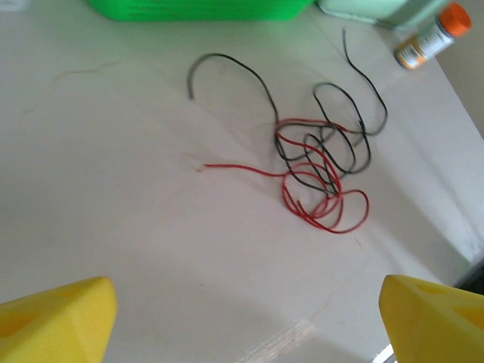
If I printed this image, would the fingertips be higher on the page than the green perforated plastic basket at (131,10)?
no
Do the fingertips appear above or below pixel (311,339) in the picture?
above
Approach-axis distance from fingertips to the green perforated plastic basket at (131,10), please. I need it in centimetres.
30.2 cm
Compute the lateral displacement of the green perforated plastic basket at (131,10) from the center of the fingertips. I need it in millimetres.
left by 125 mm
